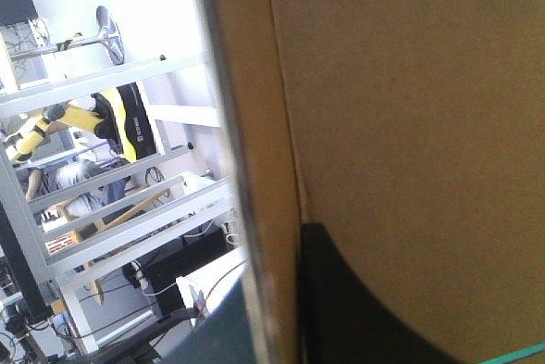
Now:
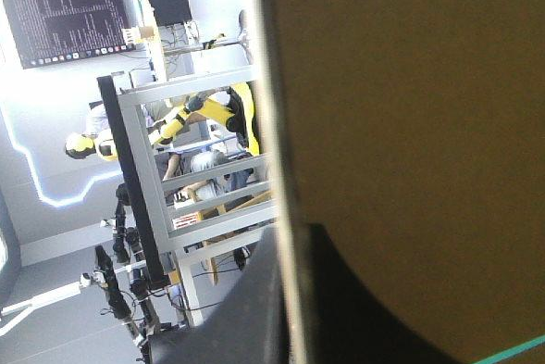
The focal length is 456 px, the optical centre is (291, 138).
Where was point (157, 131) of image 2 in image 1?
[13, 146]
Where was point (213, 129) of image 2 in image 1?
[77, 136]
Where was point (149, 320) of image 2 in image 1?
[33, 356]
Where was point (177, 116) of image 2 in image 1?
[35, 127]
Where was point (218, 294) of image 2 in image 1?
[109, 314]
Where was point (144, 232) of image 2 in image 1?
[17, 264]
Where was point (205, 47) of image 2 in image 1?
[60, 49]
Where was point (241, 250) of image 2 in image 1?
[130, 265]
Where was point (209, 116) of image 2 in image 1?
[72, 123]
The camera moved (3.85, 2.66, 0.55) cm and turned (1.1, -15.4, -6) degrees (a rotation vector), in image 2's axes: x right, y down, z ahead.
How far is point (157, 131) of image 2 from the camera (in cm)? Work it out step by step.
In image 1: (13, 146)
Lens distortion: small
With the camera's turn undone = (13, 146) rotated by (-1.1, 15.4, 6) degrees = (160, 134)
Disparity in x = 160 − 157 = 3 px, too small to triangulate
Estimated depth ≈ 429.0 cm
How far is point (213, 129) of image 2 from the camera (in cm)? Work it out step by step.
In image 1: (77, 136)
Lens distortion: small
With the camera's turn undone = (77, 136) rotated by (-1.1, 15.4, 6) degrees = (213, 130)
Disparity in y = 130 − 129 = 1 px, too small to triangulate
Estimated depth ≈ 533.7 cm
